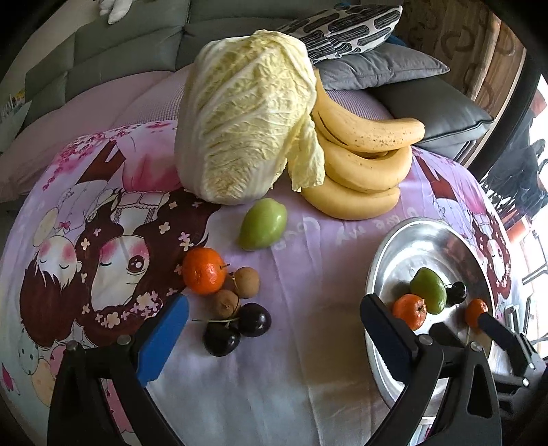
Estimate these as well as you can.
Prompt: narrower than 2 inches, the green mango?
Response: Yes

Prompt: Straight-line distance, the green mango at [263, 224] to the steel plate at [387, 254] (inches)?
Response: 5.0 inches

Prompt: What is the distance between the tangerine at [204, 271] and the napa cabbage at [243, 124], measured point to point (inches)?
Response: 4.4 inches

